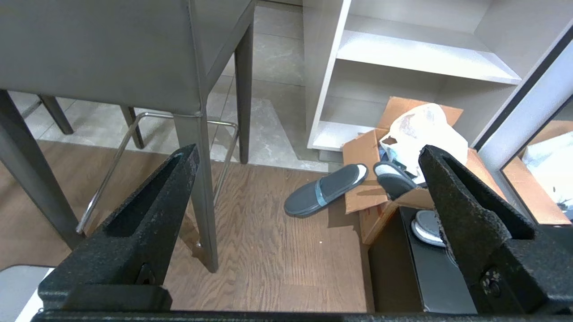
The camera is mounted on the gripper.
Query: quick check: the spot at pixel (x=51, y=22) or the slipper near (x=325, y=190) closer to cam?
Result: spot at pixel (x=51, y=22)
Query: I'm wondering how far the spot at pixel (x=189, y=136) is from the slipper near (x=325, y=190). Measure in cm. Digits only.
Result: 52.4
Query: how far between the spot at pixel (x=556, y=191) and the spot at pixel (x=117, y=173)
Measure in cm. Digits only.
Result: 142.1
